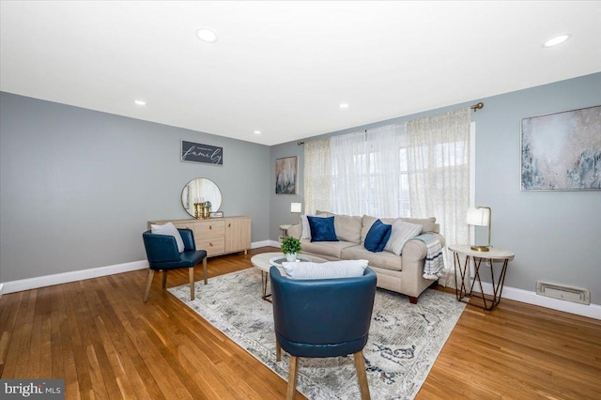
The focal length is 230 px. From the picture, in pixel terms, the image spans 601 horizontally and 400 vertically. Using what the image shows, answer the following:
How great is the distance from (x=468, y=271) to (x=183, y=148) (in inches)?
206

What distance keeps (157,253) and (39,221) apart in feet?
6.54

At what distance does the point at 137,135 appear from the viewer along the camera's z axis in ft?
13.6

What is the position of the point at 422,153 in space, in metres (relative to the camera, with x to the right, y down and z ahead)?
(1.88, -0.72, 3.62)

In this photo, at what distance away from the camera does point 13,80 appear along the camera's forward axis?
8.89 feet

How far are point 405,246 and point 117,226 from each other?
4486 millimetres

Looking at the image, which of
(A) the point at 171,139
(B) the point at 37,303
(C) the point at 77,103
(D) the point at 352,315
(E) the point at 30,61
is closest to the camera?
(D) the point at 352,315

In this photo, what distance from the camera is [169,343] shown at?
6.78 feet

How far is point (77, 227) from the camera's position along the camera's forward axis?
11.8 ft

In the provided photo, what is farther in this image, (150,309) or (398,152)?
(398,152)

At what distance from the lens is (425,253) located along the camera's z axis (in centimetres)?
285

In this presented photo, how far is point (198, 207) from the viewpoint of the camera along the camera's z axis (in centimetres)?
488

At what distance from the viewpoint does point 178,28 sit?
6.08 ft

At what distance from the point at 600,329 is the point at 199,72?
4.82m

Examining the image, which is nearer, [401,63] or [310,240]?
[401,63]

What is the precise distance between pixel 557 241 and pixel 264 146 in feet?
18.2

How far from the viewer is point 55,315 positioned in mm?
2539

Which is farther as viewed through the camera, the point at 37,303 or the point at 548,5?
the point at 37,303

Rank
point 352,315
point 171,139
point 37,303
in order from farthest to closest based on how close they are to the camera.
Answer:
point 171,139
point 37,303
point 352,315

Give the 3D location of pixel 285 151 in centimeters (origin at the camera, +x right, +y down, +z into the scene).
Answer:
(-39, -121, 588)

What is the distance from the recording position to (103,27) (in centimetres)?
185

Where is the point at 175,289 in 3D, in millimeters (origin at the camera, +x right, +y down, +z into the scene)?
(-1727, 1236, 3232)

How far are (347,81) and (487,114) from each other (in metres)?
2.02
